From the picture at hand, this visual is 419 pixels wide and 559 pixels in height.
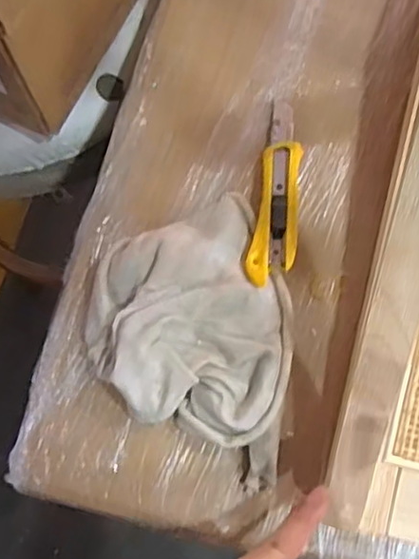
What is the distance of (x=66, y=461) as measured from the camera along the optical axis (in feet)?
1.610

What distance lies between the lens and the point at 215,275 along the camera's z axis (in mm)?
496

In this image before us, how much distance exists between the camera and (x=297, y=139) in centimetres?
56.3

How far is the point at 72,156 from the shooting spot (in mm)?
687

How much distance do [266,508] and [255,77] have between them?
37.4cm

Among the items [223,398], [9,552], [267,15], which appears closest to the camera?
[223,398]

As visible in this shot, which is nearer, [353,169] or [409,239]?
[409,239]

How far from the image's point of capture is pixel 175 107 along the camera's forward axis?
0.583m

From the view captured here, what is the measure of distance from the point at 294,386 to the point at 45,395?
0.648 ft

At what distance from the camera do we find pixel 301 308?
1.704 ft

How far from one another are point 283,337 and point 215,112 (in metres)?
0.218

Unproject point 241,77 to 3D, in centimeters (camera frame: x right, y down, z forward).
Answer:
(3.0, -18.5, 58.9)

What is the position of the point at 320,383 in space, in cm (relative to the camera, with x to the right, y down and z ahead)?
(8.8, 8.3, 50.1)

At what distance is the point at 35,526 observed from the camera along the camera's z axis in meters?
1.195

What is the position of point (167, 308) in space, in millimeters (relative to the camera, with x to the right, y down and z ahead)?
(-31, 22, 474)

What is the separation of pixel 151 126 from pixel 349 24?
0.211 meters

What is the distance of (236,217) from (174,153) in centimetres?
8.7

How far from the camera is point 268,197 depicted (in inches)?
20.89

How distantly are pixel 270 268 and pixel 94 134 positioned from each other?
27.2 cm

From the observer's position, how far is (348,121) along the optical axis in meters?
0.571

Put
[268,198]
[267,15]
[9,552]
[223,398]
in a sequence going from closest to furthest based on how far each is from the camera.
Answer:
[223,398] < [268,198] < [267,15] < [9,552]

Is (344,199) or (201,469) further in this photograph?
(344,199)
